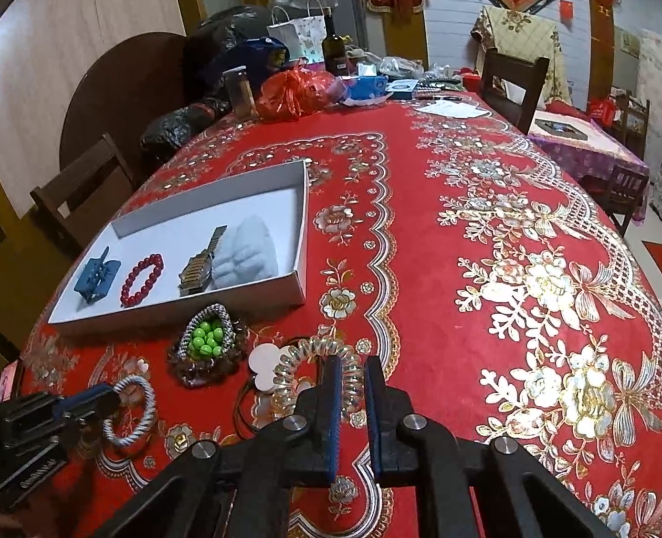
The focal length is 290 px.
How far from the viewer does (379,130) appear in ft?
1.68

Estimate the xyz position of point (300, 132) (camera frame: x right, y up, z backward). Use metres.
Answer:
(-0.066, 0.287, -0.572)

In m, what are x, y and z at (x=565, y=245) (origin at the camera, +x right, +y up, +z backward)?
(0.232, 0.029, -0.224)

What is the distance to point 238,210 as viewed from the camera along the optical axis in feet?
1.18

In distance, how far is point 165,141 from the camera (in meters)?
0.80

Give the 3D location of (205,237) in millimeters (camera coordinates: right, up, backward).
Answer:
(-149, 39, -328)

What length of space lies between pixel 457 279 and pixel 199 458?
21.5 centimetres

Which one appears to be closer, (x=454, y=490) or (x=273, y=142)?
(x=454, y=490)

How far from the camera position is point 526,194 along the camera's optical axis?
294 mm

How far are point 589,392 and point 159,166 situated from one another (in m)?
1.15

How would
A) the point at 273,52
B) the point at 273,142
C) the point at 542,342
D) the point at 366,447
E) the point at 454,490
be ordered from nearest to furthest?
the point at 454,490
the point at 366,447
the point at 542,342
the point at 273,142
the point at 273,52

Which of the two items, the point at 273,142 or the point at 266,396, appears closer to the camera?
the point at 266,396

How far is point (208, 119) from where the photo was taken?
3.226 ft

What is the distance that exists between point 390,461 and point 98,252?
483 millimetres

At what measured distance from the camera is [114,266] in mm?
324

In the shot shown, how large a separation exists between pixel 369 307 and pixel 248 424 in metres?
0.12

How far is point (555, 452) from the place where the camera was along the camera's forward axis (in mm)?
109

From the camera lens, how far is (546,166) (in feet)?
1.13

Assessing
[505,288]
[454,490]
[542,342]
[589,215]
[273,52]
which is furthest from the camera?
[273,52]

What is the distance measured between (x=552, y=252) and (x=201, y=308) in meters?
0.32

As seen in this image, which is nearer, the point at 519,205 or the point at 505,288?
the point at 505,288

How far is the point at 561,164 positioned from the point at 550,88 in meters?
1.44

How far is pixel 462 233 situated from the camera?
259 mm
